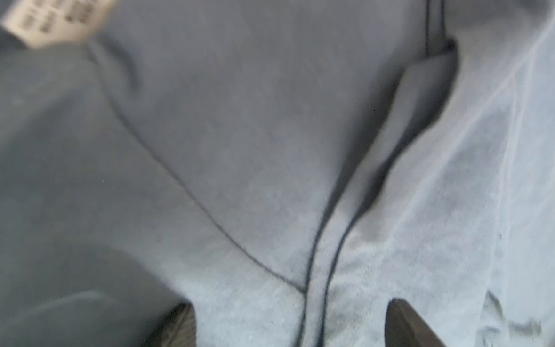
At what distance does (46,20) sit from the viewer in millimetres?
60

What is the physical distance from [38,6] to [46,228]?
0.147 feet

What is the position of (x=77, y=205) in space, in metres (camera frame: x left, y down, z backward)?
(0.046, 0.006, -0.077)

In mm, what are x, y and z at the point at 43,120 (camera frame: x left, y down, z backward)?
(49, -11, -67)

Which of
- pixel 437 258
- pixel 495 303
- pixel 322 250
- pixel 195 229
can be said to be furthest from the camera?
pixel 495 303

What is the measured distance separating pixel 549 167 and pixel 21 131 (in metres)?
0.23

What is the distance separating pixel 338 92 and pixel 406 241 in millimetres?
67

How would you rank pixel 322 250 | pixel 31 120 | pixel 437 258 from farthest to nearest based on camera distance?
pixel 437 258
pixel 322 250
pixel 31 120

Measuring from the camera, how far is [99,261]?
8.4 cm

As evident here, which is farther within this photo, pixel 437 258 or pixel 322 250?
pixel 437 258

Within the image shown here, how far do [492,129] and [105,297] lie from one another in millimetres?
138

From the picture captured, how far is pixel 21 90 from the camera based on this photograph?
6.3cm

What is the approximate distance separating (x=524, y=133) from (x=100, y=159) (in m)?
0.18

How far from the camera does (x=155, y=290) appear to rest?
0.09 m

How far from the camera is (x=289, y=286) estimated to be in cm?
11.2

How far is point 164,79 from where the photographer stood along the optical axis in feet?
0.24

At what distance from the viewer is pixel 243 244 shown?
9.8 centimetres

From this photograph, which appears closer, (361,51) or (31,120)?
(31,120)

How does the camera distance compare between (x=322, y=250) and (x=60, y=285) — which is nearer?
(x=60, y=285)

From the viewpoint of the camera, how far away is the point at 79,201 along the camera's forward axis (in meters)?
0.08

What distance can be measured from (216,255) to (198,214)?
0.54 inches

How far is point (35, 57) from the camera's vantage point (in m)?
0.06

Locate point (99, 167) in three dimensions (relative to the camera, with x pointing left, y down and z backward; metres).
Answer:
(0.041, -0.002, -0.076)
